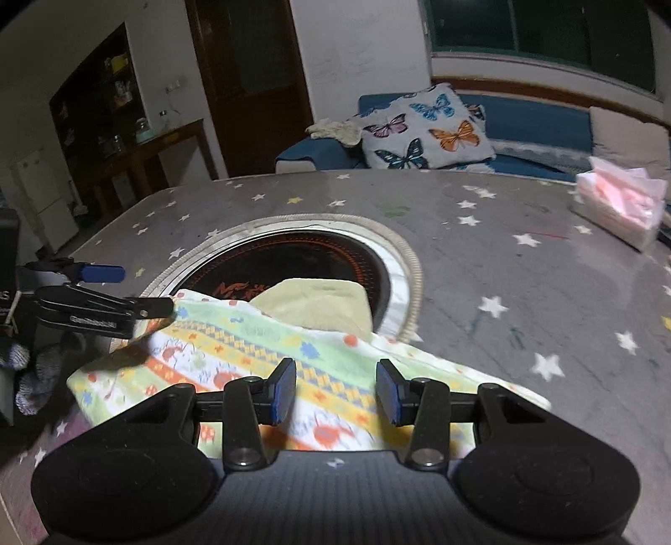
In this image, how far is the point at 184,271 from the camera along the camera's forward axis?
0.351 m

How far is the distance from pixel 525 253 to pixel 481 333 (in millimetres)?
125

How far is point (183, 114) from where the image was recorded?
209.6cm

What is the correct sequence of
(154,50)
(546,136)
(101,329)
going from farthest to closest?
(154,50)
(546,136)
(101,329)

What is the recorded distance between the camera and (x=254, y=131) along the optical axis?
2.172 metres

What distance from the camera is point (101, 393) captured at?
0.567ft

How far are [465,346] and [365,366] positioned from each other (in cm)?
7.4

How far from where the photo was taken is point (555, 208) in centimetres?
32.8

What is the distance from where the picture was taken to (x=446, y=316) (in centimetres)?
22.3

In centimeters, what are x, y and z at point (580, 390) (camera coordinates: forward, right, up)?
(14.8, 15.9, -6.5)

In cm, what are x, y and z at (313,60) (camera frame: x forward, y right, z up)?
(158.8, -13.7, 145.1)

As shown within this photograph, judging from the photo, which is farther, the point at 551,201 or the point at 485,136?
the point at 485,136

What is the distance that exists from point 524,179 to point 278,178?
0.437 m

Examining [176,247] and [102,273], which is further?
[176,247]

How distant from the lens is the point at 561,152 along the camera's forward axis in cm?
125.2

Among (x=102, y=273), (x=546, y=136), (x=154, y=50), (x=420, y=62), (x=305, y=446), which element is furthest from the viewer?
(x=154, y=50)

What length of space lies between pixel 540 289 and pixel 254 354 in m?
0.235

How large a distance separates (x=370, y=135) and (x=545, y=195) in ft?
3.881

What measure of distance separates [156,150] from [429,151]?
1792mm

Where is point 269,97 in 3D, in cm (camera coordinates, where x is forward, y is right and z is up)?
(196.2, -48.7, 142.1)

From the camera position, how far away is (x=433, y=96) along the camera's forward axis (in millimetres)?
1295

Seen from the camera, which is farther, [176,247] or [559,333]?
[176,247]

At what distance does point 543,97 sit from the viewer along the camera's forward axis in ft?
4.559
